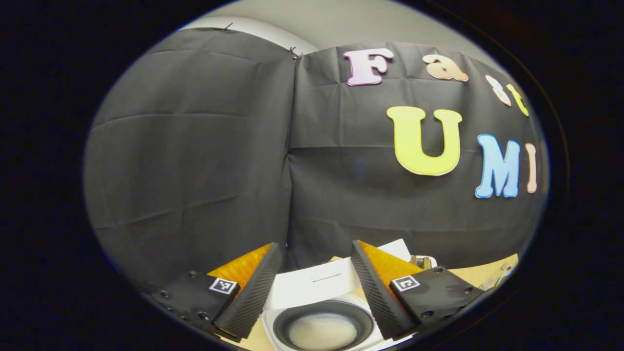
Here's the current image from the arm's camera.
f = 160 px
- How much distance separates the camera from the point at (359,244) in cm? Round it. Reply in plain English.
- It's 14 centimeters away.
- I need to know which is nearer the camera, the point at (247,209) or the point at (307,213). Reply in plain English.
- Going with the point at (247,209).
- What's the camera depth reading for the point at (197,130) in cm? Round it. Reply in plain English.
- Close to 46 centimeters.
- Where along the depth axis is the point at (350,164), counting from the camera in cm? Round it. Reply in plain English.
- 72 centimeters.
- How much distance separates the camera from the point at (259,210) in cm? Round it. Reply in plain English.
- Around 74 centimeters.
